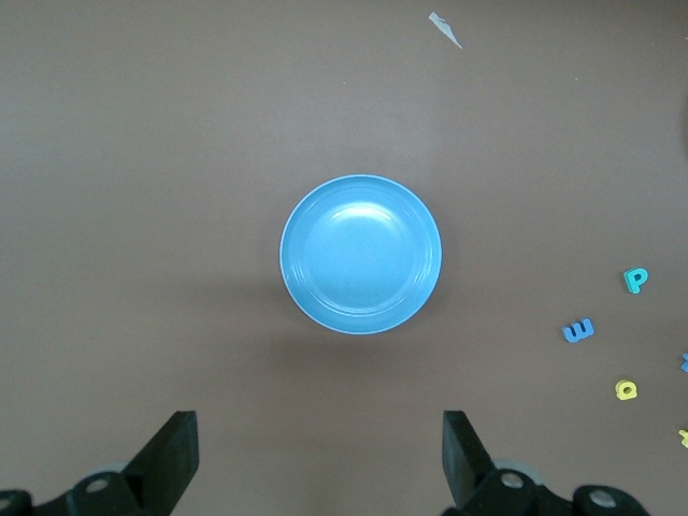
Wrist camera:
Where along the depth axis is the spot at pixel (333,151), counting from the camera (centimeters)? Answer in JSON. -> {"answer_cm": 51.4}
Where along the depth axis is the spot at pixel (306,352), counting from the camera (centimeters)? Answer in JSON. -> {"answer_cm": 54.9}
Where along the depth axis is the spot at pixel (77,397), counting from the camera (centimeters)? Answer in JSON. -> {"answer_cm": 55.3}
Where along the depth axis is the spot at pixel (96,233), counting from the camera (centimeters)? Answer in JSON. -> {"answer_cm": 52.3}
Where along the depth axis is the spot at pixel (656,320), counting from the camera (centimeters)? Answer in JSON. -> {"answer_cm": 55.3}
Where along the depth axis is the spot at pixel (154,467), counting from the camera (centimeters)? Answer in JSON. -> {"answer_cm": 11.6}
